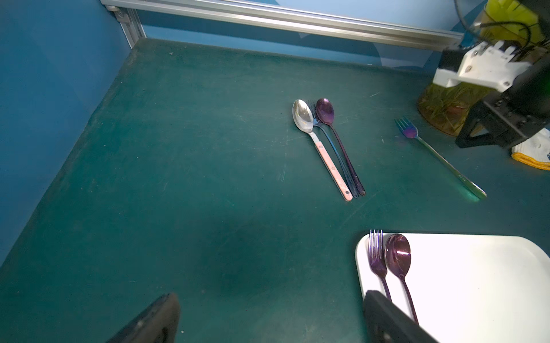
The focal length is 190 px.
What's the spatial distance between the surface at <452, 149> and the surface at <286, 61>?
Approximately 0.406 m.
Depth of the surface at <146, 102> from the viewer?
Approximately 0.366 m.
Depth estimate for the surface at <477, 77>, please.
Approximately 0.245 m.
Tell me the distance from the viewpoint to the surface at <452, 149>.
Approximately 0.389 m.
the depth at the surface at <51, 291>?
Approximately 0.218 m.
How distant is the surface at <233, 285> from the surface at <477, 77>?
Approximately 0.395 m.
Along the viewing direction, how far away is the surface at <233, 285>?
Approximately 0.239 m.
